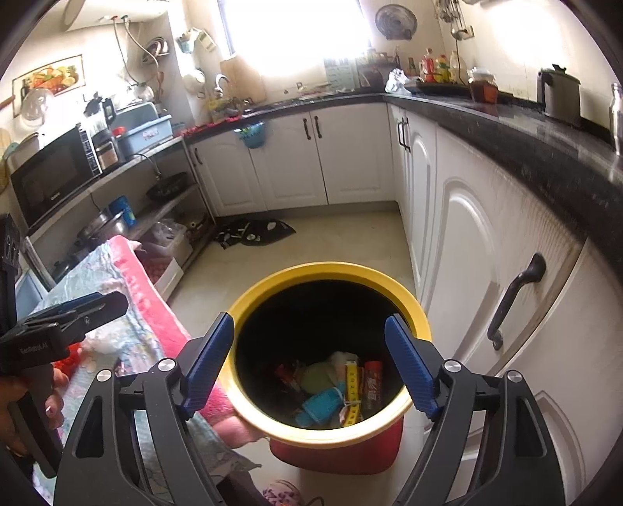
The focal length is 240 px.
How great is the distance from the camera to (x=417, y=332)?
257mm

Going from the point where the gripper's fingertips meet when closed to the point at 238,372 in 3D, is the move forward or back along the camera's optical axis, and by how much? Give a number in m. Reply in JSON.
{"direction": "forward", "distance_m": 0.130}

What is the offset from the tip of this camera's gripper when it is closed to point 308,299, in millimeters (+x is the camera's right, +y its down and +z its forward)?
(-1, 37, 260)

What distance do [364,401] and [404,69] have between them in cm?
176.3

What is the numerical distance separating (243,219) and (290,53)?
4.361ft

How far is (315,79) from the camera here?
54.66 inches

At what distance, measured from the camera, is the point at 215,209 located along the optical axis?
163.2 centimetres

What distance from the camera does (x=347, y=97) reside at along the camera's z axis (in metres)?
1.020

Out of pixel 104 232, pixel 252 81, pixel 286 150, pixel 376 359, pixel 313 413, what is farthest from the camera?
pixel 252 81

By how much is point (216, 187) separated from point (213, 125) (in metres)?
0.444

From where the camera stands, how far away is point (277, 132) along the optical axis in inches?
47.24

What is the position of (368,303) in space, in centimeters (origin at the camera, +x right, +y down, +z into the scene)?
(9.3, 7.5, 35.9)

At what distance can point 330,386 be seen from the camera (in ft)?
1.384

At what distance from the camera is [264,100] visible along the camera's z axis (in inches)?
60.54

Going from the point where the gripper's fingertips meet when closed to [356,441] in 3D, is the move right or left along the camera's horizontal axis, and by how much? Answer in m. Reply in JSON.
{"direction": "right", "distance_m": 0.043}

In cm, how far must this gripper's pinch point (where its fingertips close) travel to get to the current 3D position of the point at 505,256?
21.3

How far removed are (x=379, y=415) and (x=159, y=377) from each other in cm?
20.6

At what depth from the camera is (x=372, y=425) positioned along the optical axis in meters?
0.176

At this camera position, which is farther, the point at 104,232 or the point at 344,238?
the point at 344,238

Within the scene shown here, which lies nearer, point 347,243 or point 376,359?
point 376,359

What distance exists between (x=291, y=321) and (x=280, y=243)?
1032 mm

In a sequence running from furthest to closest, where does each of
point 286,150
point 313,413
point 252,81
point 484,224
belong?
1. point 252,81
2. point 286,150
3. point 313,413
4. point 484,224

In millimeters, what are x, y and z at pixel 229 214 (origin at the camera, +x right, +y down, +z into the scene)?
(-575, -297, 1639)

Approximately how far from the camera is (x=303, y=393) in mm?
403

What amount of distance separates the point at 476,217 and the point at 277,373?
41.2cm

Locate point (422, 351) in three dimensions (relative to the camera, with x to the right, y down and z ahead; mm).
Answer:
(45, 38, 81)

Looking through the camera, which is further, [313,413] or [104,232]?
[104,232]
